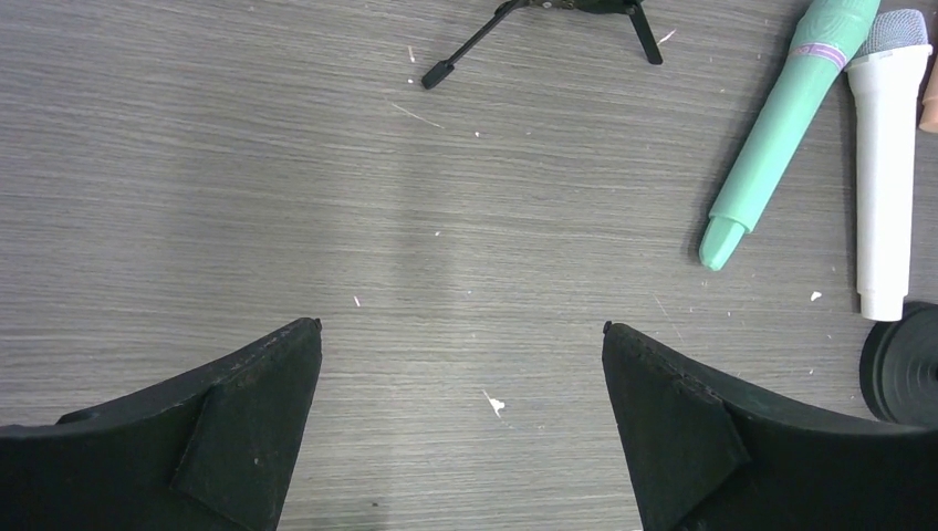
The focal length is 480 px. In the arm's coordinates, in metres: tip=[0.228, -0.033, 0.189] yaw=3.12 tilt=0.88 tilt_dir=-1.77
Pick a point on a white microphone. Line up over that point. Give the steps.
White microphone: pixel (887, 66)
Going straight down, the gripper lands at: (409, 292)
Error right in the picture ~ 0.344 m
Error up in the picture ~ 0.162 m
Picture right, in the arm's axes = (cos(yaw), sin(yaw)) = (cos(3.12), sin(3.12)) = (-1.000, 0.022)
Picture up, in the arm's axes = (-sin(yaw), cos(yaw)) = (-0.022, -1.000)
Move = error right * picture right + error up * picture up = 0.344 * (-1.000, 0.022) + 0.162 * (-0.022, -1.000) = (-0.348, -0.154) m
Target = tip + move = (0.228, -0.033) + (-0.348, -0.154) = (-0.120, -0.187) m
Distance to move = sqrt((-0.348)**2 + (-0.154)**2) = 0.381 m
Lined up already (within 0.02 m)? 0.381 >= 0.02, so no
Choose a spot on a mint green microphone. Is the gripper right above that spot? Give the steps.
Mint green microphone: pixel (835, 24)
Going straight down, the gripper lands at: (409, 292)
Error right in the picture ~ 0.292 m
Error up in the picture ~ 0.186 m
Picture right, in the arm's axes = (cos(yaw), sin(yaw)) = (cos(3.12), sin(3.12)) = (-1.000, 0.022)
Picture up, in the arm's axes = (-sin(yaw), cos(yaw)) = (-0.022, -1.000)
Move = error right * picture right + error up * picture up = 0.292 * (-1.000, 0.022) + 0.186 * (-0.022, -1.000) = (-0.296, -0.180) m
Target = tip + move = (0.228, -0.033) + (-0.296, -0.180) = (-0.068, -0.213) m
Distance to move = sqrt((-0.296)**2 + (-0.180)**2) = 0.346 m
Lined up (within 0.02 m)? 0.346 >= 0.02, so no
